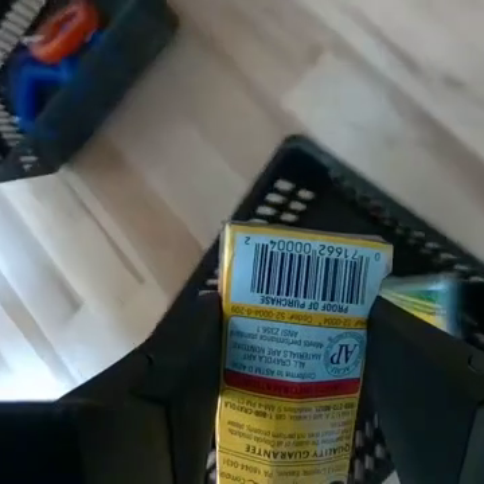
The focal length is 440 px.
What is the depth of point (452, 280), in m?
0.157
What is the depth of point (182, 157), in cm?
25.5
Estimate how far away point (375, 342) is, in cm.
9.8
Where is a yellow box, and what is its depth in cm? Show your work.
Position in the image: (303, 308)
Endpoints: (222, 352), (365, 356)
Size in the image = √((365 - 222)² + (356 - 352)²) = 143 px
Physical size ≈ 3.1 cm
Depth = focal length · physical size / size in the image = 440 · 3.1 / 143 = 9.5 cm
